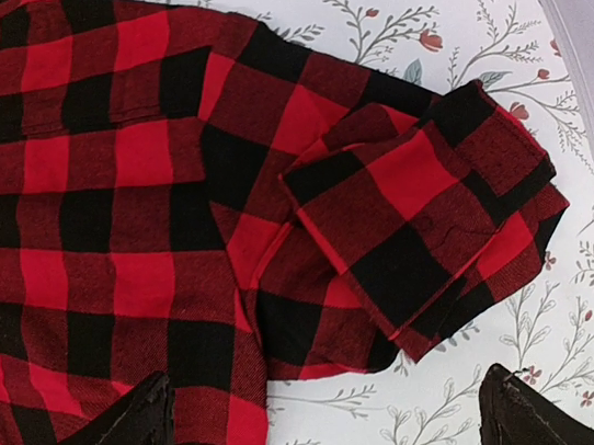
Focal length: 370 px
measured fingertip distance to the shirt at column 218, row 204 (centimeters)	13
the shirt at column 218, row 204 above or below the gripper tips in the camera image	above
